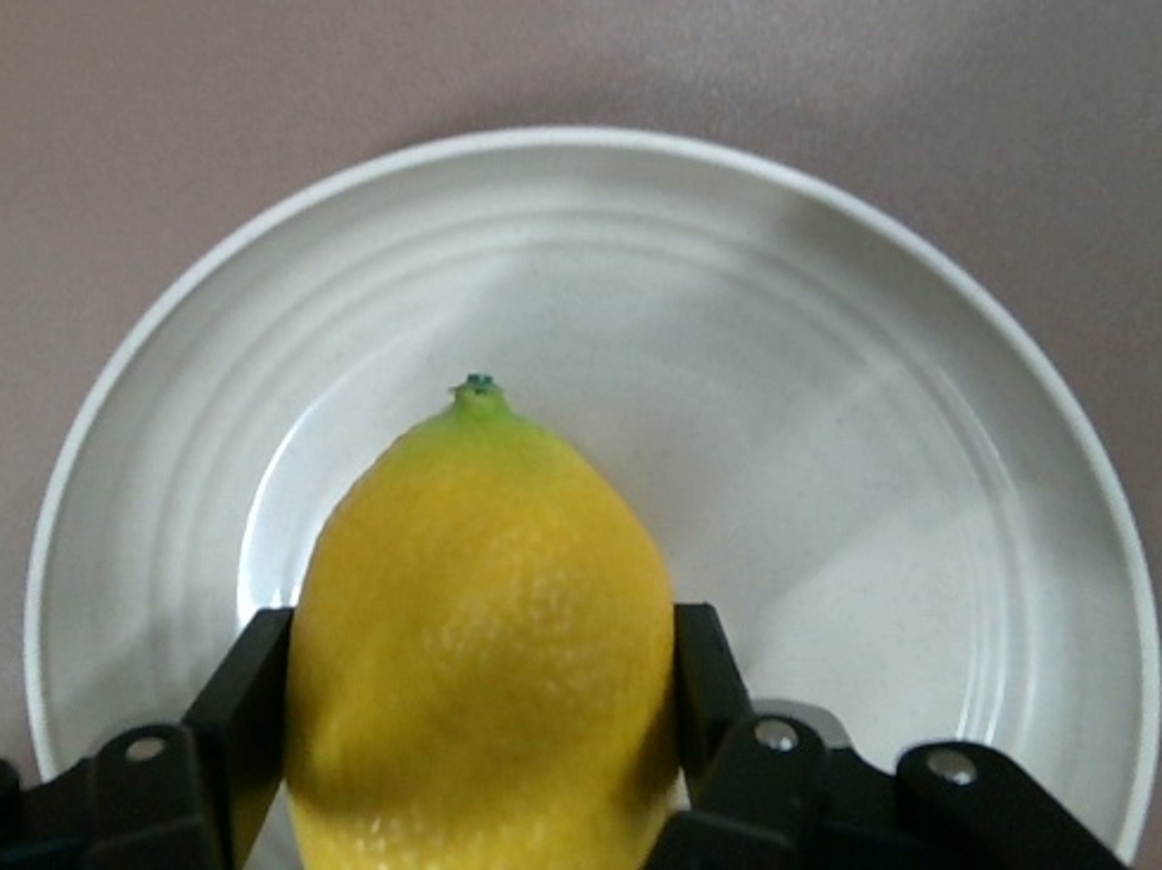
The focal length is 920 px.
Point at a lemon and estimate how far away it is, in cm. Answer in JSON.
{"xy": [480, 662], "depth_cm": 12.2}
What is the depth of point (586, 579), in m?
0.132
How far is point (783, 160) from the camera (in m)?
0.170
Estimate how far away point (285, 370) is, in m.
0.183
